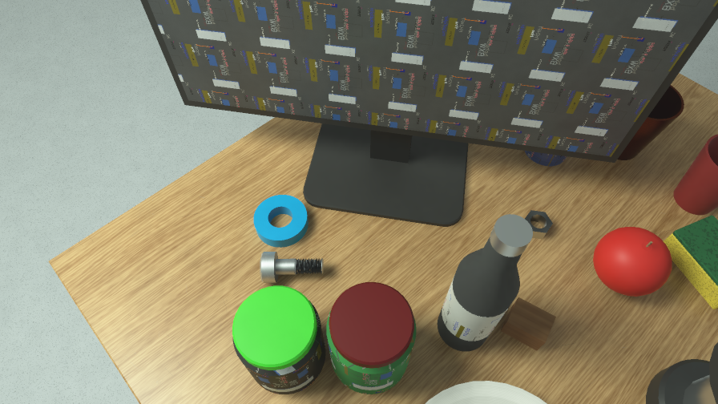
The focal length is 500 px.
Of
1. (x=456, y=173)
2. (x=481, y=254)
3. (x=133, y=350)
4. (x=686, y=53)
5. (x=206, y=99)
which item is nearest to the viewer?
(x=481, y=254)

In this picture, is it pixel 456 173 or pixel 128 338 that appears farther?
pixel 456 173

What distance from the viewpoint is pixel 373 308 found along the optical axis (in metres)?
0.479

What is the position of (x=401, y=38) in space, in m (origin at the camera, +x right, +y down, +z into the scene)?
(0.045, -0.170, 0.516)

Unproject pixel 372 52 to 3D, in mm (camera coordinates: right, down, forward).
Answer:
(14, -162, 537)

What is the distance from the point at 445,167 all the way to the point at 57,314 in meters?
1.303

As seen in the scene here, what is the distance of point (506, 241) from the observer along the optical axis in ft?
1.270

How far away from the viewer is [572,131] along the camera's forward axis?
582mm

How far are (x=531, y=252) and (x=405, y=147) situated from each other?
21.5cm

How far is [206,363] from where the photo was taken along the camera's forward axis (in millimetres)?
564

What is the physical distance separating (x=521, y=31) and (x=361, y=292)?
0.299m

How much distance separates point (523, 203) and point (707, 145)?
0.228m

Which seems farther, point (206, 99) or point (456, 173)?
point (456, 173)

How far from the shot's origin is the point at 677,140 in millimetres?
740

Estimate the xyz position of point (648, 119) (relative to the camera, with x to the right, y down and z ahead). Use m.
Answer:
(0.370, -0.106, 0.632)

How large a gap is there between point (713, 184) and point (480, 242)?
0.291 metres

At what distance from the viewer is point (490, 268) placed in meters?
0.424

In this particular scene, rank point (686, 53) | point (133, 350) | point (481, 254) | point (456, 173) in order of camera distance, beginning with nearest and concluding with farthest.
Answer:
1. point (481, 254)
2. point (686, 53)
3. point (133, 350)
4. point (456, 173)

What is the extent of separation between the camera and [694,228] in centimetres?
61.5

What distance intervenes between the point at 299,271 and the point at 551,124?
0.346 meters

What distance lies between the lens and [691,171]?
641 mm

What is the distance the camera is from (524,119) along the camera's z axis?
1.902ft

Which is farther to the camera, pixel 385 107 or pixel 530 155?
pixel 530 155
